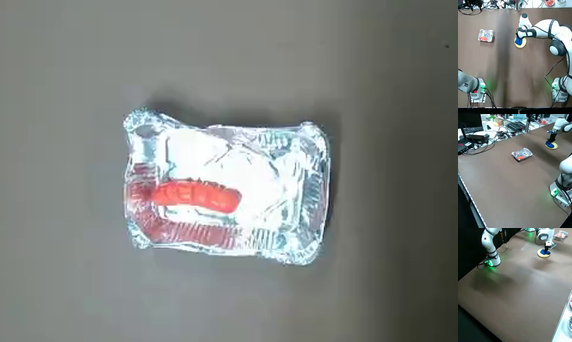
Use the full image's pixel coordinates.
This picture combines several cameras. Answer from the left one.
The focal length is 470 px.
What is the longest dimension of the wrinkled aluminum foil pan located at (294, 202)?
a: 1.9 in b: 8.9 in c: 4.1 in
b

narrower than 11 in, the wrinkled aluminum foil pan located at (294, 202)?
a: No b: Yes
b

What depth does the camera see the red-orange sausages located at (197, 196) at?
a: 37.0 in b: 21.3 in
b

